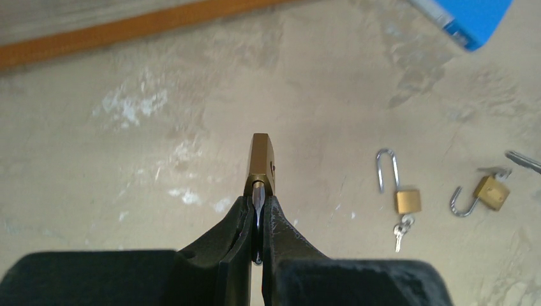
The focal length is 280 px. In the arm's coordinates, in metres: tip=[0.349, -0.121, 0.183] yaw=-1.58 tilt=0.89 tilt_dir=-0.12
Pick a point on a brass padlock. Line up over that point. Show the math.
Brass padlock: at (408, 194)
Where the gripper would land: (246, 185)
Gap right in the picture ≈ 0.196 m
Gap up in the picture ≈ -0.011 m
Picture right, in the arm's axes = (cos(yaw), sin(yaw)) = (cos(-1.58), sin(-1.58)) = (-0.009, -1.000)
Picture up, in the arm's axes = (-sin(yaw), cos(yaw)) = (1.000, -0.009)
Move = gap right × picture right + gap up × picture up = 0.196 × (-0.009, -1.000) + (-0.011) × (1.000, -0.009) = (-0.013, -0.196) m
New position = tip + move = (0.349, -0.121) + (-0.013, -0.196) = (0.336, -0.317) m
Distance to move = √((-0.013)² + (-0.196)²) = 0.196 m
Already lined up (within 0.02 m)? 0.196 ≥ 0.02, so no
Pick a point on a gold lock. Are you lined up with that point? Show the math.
Gold lock: at (490, 191)
Where the gripper would land: (246, 185)
Gap right in the picture ≈ 0.309 m
Gap up in the picture ≈ -0.008 m
Picture right, in the arm's axes = (cos(yaw), sin(yaw)) = (cos(-1.58), sin(-1.58)) = (-0.009, -1.000)
Picture up, in the arm's axes = (-sin(yaw), cos(yaw)) = (1.000, -0.009)
Move = gap right × picture right + gap up × picture up = 0.309 × (-0.009, -1.000) + (-0.008) × (1.000, -0.009) = (-0.011, -0.309) m
New position = tip + move = (0.349, -0.121) + (-0.011, -0.309) = (0.338, -0.430) m
Distance to move = √((-0.011)² + (-0.309)²) = 0.309 m
Lined up (within 0.02 m)? 0.309 ≥ 0.02, so no
